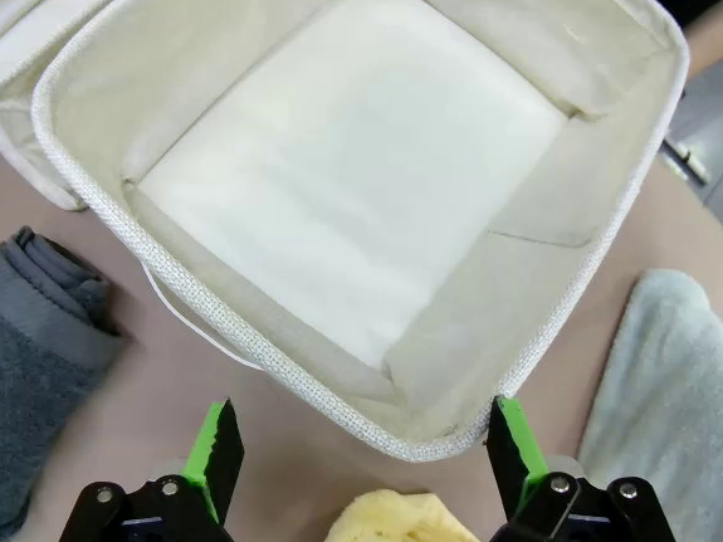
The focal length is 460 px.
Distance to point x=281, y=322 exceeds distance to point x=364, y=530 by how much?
44 millimetres
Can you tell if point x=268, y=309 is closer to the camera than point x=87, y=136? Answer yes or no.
no
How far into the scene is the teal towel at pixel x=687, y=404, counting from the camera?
195 millimetres
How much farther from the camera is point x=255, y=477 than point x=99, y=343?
40 millimetres
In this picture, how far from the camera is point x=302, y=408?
252 millimetres
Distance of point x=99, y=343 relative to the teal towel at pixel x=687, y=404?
308 millimetres
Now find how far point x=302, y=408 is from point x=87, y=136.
184 millimetres
